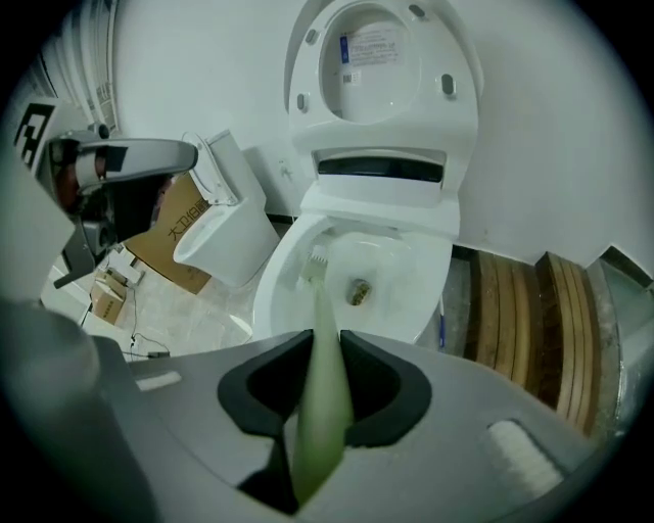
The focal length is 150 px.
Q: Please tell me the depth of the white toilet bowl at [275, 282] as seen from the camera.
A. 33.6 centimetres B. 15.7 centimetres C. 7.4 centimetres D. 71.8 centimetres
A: A
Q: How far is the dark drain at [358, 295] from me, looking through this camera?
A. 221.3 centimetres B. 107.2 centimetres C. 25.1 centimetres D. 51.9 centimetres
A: D
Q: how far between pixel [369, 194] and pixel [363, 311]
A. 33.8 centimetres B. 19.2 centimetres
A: A
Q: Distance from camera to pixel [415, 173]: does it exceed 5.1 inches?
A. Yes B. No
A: A
